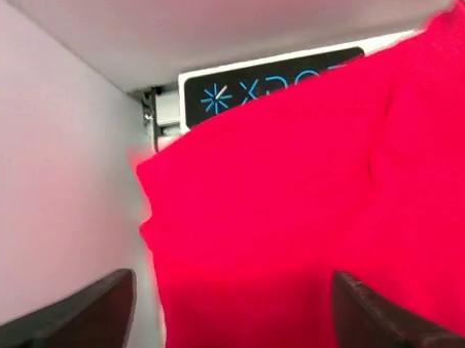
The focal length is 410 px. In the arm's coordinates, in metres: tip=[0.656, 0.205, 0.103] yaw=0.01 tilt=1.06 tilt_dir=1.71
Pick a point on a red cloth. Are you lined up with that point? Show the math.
Red cloth: at (416, 169)
Where the gripper would land if lowered straight down: (270, 286)
Offset right in the picture ≈ 0.080 m
Offset up in the picture ≈ 0.060 m
Picture right, in the arm's axes = (cos(yaw), sin(yaw)) = (cos(0.01), sin(0.01)) = (1.000, 0.010)
Picture up, in the arm's axes = (-sin(yaw), cos(yaw)) = (-0.010, 1.000)
Move = offset right · picture right + offset up · picture up = 0.080 · (1.000, 0.010) + 0.060 · (-0.010, 1.000) = (0.079, 0.061) m
Goal = tip + move = (0.656, 0.205) + (0.079, 0.061) = (0.735, 0.266) m
Length of the move = √(0.079² + 0.061²) = 0.100 m
Lined up (within 0.02 m)? 0.100 ≥ 0.02, so no
